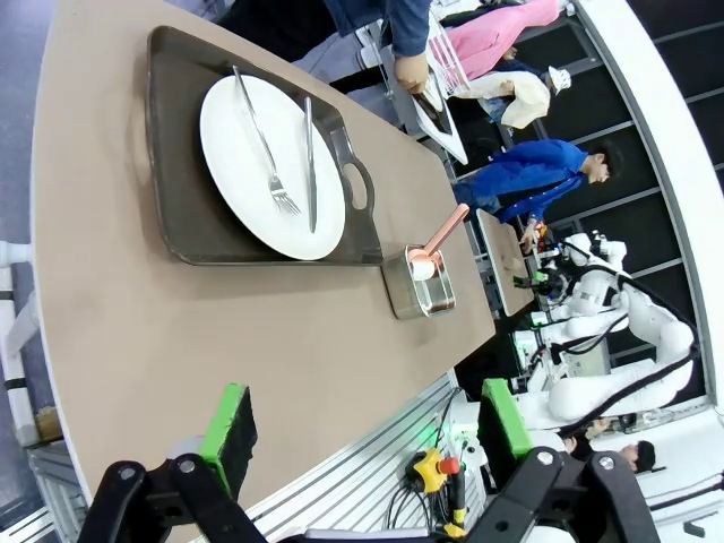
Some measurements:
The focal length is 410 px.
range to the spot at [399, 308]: 0.664 m
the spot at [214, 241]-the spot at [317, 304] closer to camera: the spot at [214, 241]
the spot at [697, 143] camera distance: 3.242 m
